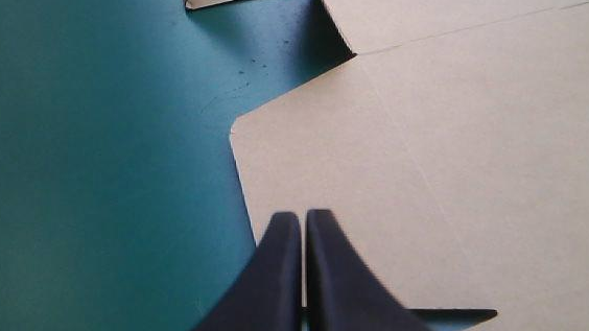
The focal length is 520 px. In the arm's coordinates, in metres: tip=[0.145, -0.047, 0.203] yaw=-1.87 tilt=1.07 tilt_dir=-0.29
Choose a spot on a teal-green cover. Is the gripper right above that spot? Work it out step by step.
Teal-green cover: at (84, 160)
Where the gripper would land: below the picture
Offset right in the picture ≈ -0.133 m
Offset up in the picture ≈ 0.132 m
Picture right, in the arm's axes = (cos(yaw), sin(yaw)) = (cos(-1.87), sin(-1.87)) = (-0.295, -0.956)
Picture up, in the arm's axes = (-sin(yaw), cos(yaw)) = (0.956, -0.295)
Move = offset right × picture right + offset up × picture up = -0.133 × (-0.295, -0.956) + 0.132 × (0.956, -0.295) = (0.165, 0.088) m
Goal = tip + move = (0.145, -0.047) + (0.165, 0.088) = (0.310, 0.041) m
Length of the move = √(0.165² + 0.088²) = 0.187 m
Lined up (within 0.02 m)? 0.187 ≥ 0.02, so no
